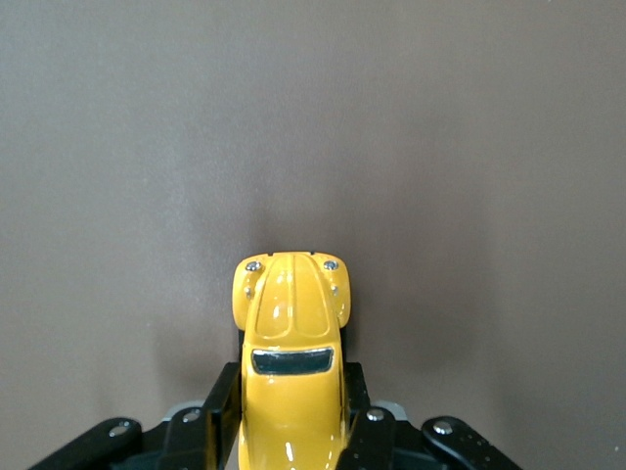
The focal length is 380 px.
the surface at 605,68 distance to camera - 17.1cm
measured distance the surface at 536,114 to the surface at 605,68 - 3.9cm
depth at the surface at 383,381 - 16.7cm
